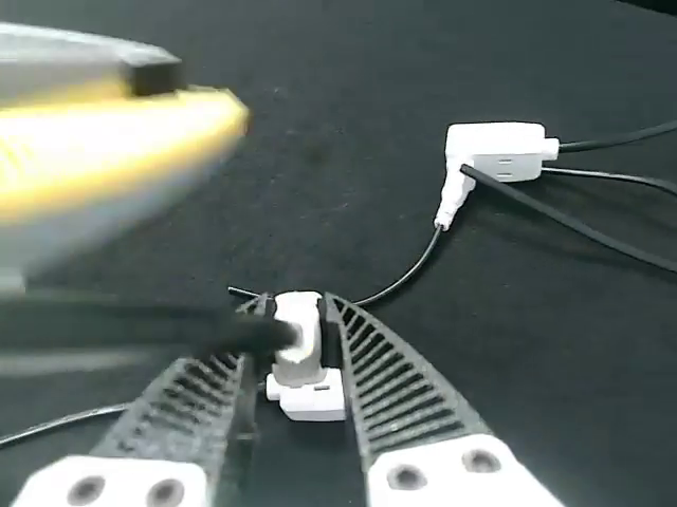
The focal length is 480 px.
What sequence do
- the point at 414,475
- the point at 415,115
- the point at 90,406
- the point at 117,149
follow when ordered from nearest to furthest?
the point at 414,475
the point at 117,149
the point at 90,406
the point at 415,115

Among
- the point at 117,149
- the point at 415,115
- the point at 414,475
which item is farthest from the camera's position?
the point at 415,115

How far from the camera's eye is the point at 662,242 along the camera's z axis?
24.5 centimetres

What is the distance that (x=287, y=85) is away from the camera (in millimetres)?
341

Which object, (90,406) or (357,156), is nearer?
(90,406)

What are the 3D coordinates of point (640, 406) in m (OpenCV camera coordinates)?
(0.129, 0.067, 0.201)

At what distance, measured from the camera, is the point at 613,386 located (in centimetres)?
20.7

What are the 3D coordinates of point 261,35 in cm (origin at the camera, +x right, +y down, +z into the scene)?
(-5.5, -16.6, 37.9)

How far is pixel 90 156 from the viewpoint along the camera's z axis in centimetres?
9.6

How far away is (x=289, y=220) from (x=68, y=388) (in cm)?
13.6

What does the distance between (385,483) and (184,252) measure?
21.3 cm

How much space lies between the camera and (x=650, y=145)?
283 mm

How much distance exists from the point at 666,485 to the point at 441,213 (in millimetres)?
148

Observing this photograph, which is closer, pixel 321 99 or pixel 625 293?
pixel 625 293

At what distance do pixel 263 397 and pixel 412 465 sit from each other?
149 mm

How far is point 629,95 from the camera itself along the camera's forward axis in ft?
1.013

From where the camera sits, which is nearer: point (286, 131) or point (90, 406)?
point (90, 406)

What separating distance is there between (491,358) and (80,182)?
18.5 cm

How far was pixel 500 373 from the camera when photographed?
0.214 meters

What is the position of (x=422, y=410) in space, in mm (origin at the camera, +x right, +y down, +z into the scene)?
(17, 31, 90)

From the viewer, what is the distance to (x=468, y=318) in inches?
9.04

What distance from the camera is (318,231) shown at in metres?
0.265

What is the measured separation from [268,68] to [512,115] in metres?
0.175
